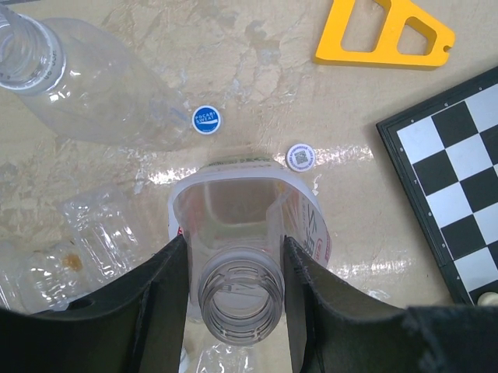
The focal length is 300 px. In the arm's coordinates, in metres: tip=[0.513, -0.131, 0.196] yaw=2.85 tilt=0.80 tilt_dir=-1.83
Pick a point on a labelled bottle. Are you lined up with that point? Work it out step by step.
Labelled bottle: at (233, 206)
Going straight down, the gripper lands at: (237, 238)
Error right in the picture ≈ -0.002 m
Error up in the picture ≈ 0.015 m
Picture right, in the arm's axes = (cos(yaw), sin(yaw)) = (cos(2.85), sin(2.85)) = (-0.958, 0.287)
Picture up, in the arm's axes = (-sin(yaw), cos(yaw)) = (-0.287, -0.958)
Move = error right * picture right + error up * picture up = -0.002 * (-0.958, 0.287) + 0.015 * (-0.287, -0.958) = (-0.002, -0.015) m
New position = tip + move = (0.513, -0.131) + (-0.002, -0.015) = (0.511, -0.146) m
Distance to move = sqrt((-0.002)^2 + (-0.015)^2) = 0.015 m
Lined up (within 0.02 m)? 0.015 < 0.02, so yes
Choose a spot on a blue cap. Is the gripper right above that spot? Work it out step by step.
Blue cap: at (206, 120)
Going straight down, the gripper lands at: (237, 238)
Error right in the picture ≈ -0.044 m
Error up in the picture ≈ 0.087 m
Picture right, in the arm's axes = (cos(yaw), sin(yaw)) = (cos(2.85), sin(2.85)) = (-0.958, 0.287)
Picture up, in the arm's axes = (-sin(yaw), cos(yaw)) = (-0.287, -0.958)
Move = error right * picture right + error up * picture up = -0.044 * (-0.958, 0.287) + 0.087 * (-0.287, -0.958) = (0.017, -0.096) m
New position = tip + move = (0.513, -0.131) + (0.017, -0.096) = (0.530, -0.227) m
Distance to move = sqrt(0.017^2 + (-0.096)^2) = 0.097 m
Lined up (within 0.02 m)? 0.097 >= 0.02, so no
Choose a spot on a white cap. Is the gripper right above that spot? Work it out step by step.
White cap: at (299, 155)
Going straight down, the gripper lands at: (237, 238)
Error right in the picture ≈ 0.050 m
Error up in the picture ≈ 0.052 m
Picture right, in the arm's axes = (cos(yaw), sin(yaw)) = (cos(2.85), sin(2.85)) = (-0.958, 0.287)
Picture up, in the arm's axes = (-sin(yaw), cos(yaw)) = (-0.287, -0.958)
Move = error right * picture right + error up * picture up = 0.050 * (-0.958, 0.287) + 0.052 * (-0.287, -0.958) = (-0.063, -0.035) m
New position = tip + move = (0.513, -0.131) + (-0.063, -0.035) = (0.450, -0.166) m
Distance to move = sqrt((-0.063)^2 + (-0.035)^2) = 0.072 m
Lined up (within 0.02 m)? 0.072 >= 0.02, so no
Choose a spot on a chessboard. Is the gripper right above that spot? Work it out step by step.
Chessboard: at (459, 194)
Going straight down, the gripper lands at: (237, 238)
Error right in the picture ≈ 0.207 m
Error up in the picture ≈ 0.013 m
Picture right, in the arm's axes = (cos(yaw), sin(yaw)) = (cos(2.85), sin(2.85)) = (-0.958, 0.287)
Picture up, in the arm's axes = (-sin(yaw), cos(yaw)) = (-0.287, -0.958)
Move = error right * picture right + error up * picture up = 0.207 * (-0.958, 0.287) + 0.013 * (-0.287, -0.958) = (-0.202, 0.047) m
New position = tip + move = (0.513, -0.131) + (-0.202, 0.047) = (0.311, -0.084) m
Distance to move = sqrt((-0.202)^2 + 0.047^2) = 0.207 m
Lined up (within 0.02 m)? 0.207 >= 0.02, so no
